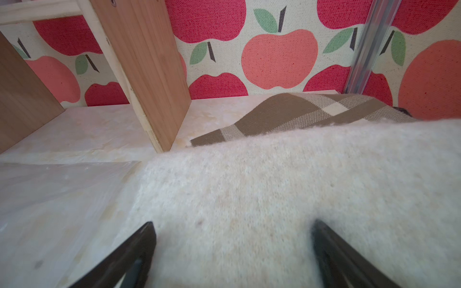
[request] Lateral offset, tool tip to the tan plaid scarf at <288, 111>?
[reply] right: 9.3 centimeters
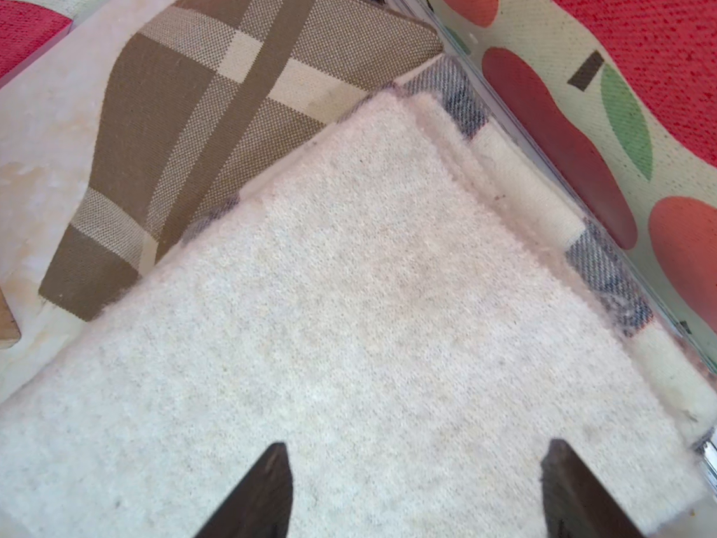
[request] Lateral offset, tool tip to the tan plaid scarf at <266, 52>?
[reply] left: 10.4 centimeters
